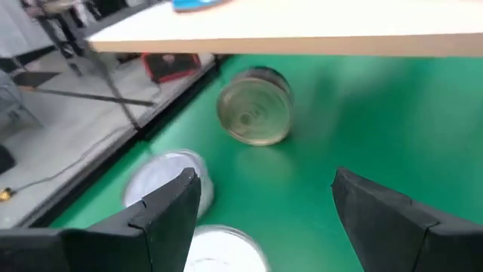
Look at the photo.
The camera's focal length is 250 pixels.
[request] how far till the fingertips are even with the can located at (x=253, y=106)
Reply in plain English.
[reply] The fingertips would draw even with the can located at (x=253, y=106) after a forward move of 17.6 cm.
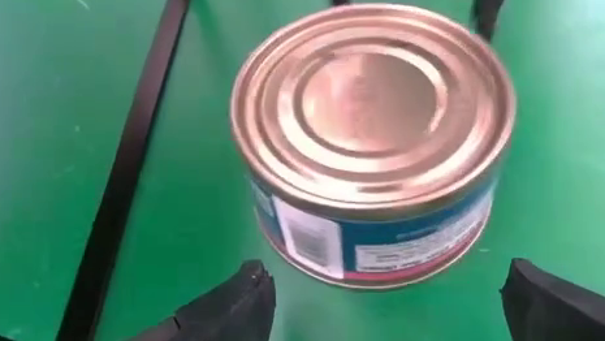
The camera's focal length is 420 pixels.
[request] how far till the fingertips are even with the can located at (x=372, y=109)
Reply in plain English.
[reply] The fingertips would draw even with the can located at (x=372, y=109) after a forward move of 2.4 cm.
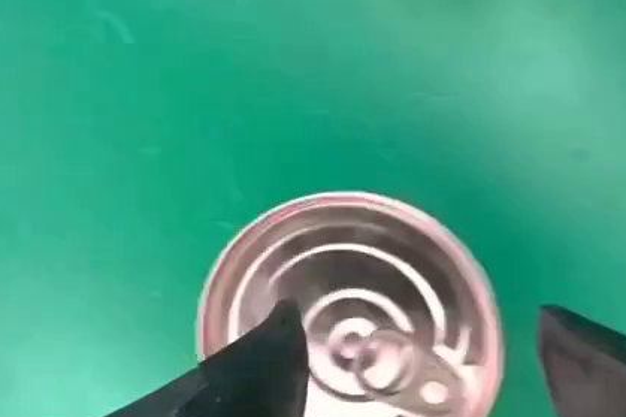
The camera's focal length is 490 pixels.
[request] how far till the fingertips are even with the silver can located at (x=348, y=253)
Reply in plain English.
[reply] The fingertips would draw even with the silver can located at (x=348, y=253) after a forward move of 2.8 cm.
